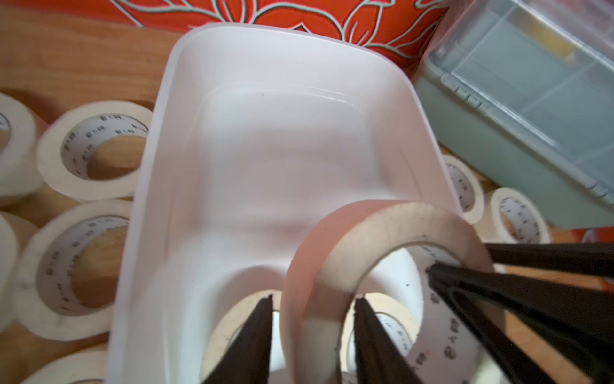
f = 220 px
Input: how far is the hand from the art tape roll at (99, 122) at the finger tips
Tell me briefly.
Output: My estimate: 31.0 cm.
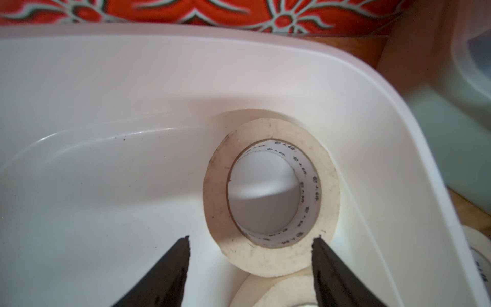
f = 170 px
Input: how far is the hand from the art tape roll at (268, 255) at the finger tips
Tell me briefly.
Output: My estimate: 4.4 cm.
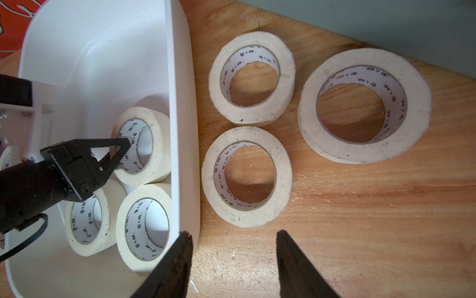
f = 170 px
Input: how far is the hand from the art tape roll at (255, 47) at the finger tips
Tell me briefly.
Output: My estimate: 21.9 cm.
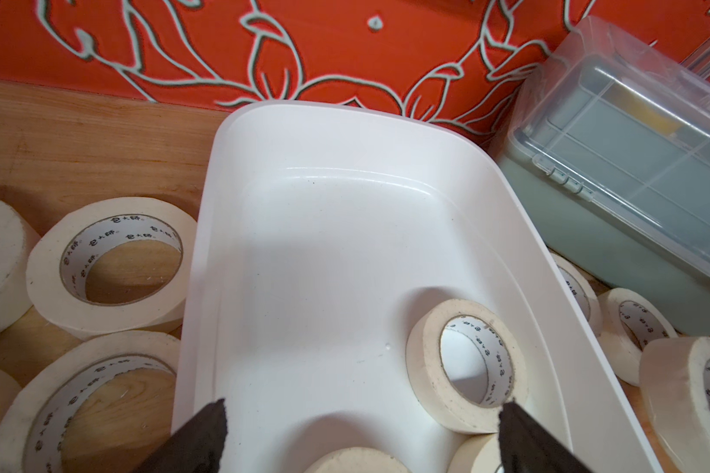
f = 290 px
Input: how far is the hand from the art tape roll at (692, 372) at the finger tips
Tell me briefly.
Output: My estimate: 39.9 cm.
